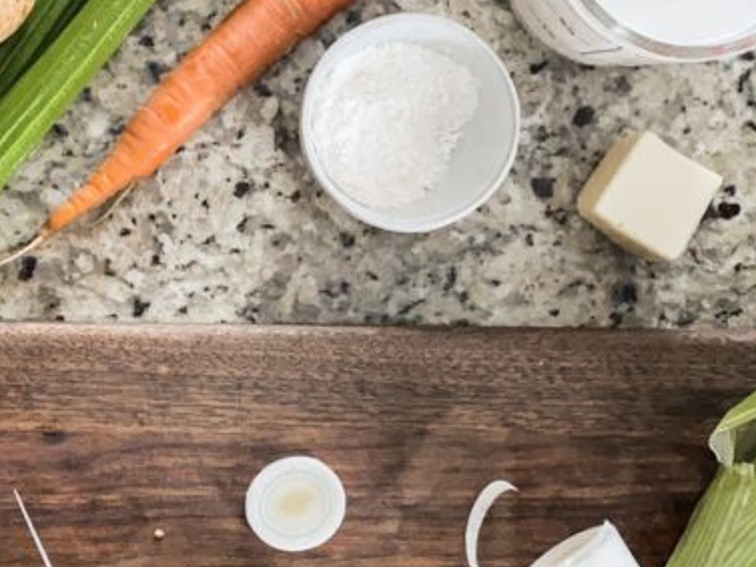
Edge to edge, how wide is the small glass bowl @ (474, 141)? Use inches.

Maybe 2.6 in.

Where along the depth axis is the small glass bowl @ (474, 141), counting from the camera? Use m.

Roughly 0.763 m.

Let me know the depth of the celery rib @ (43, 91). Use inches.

Estimated at 29.8 in.

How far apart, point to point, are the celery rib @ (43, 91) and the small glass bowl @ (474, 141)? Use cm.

I get 13.5 cm.

